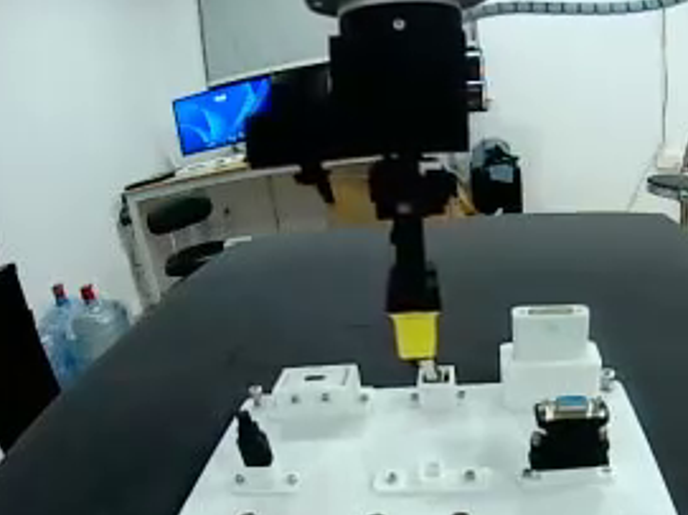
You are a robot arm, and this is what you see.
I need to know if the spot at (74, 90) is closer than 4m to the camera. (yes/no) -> yes
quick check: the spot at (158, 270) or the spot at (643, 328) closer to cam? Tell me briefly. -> Closer: the spot at (643, 328)
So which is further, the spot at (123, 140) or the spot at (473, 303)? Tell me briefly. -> It would be the spot at (123, 140).
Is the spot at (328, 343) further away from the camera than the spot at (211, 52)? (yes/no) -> no
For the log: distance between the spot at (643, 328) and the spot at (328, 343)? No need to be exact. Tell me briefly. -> ~0.3m
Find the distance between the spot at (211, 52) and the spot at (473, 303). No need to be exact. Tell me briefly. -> ~3.3m
